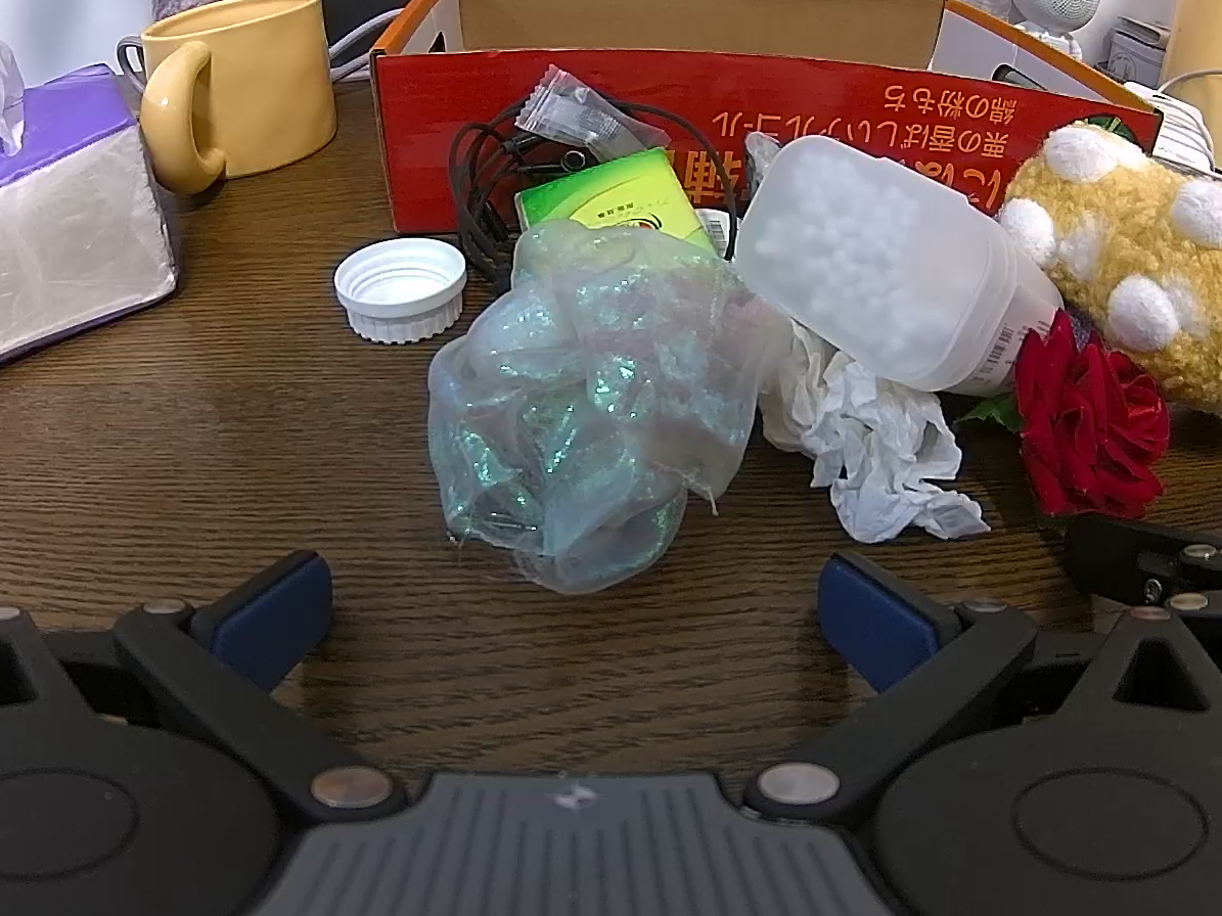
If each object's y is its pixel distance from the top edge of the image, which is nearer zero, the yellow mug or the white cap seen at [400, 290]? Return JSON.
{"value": "the yellow mug"}
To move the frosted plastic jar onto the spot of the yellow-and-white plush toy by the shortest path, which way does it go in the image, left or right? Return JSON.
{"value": "right"}
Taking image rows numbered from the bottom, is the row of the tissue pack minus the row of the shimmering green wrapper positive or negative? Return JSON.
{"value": "positive"}
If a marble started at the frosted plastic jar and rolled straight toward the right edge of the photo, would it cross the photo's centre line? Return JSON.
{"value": "no"}
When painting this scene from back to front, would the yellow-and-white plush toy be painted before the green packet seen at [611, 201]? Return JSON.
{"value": "no"}
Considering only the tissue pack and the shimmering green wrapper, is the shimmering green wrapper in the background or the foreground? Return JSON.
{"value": "the foreground"}
